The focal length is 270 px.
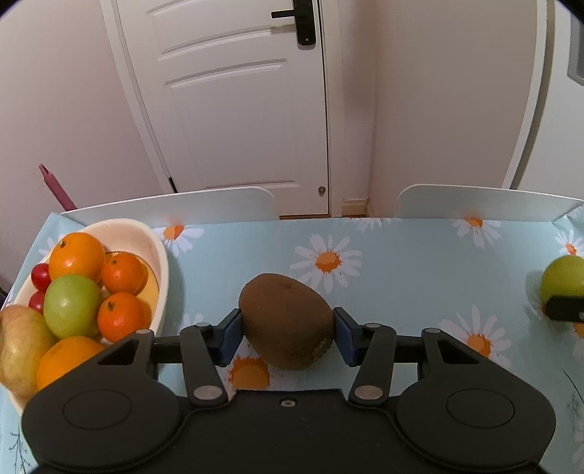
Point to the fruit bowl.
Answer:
(160,255)

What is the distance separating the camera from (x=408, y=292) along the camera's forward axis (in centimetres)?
18.2

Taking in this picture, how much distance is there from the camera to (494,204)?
20.4cm

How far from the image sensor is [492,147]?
0.276m

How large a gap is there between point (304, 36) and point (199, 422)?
1.034 m

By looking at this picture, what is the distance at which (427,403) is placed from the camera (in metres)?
0.052

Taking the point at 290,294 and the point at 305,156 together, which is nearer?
the point at 290,294

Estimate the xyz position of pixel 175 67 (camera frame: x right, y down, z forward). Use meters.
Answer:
(-0.445, -0.726, 0.811)

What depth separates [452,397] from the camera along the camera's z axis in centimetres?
5.3

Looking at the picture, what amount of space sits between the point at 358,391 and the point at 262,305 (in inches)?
3.00

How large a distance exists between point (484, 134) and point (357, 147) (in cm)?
83.2

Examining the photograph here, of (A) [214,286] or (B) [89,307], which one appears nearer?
(B) [89,307]

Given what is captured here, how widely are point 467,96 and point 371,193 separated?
35.49 inches

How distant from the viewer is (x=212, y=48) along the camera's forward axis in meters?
0.765

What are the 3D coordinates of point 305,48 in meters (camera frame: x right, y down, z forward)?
(0.059, -0.727, 0.764)

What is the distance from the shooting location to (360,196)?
49.97 inches

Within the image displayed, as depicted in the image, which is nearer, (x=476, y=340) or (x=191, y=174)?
(x=476, y=340)

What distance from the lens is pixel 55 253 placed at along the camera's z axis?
17.3 cm
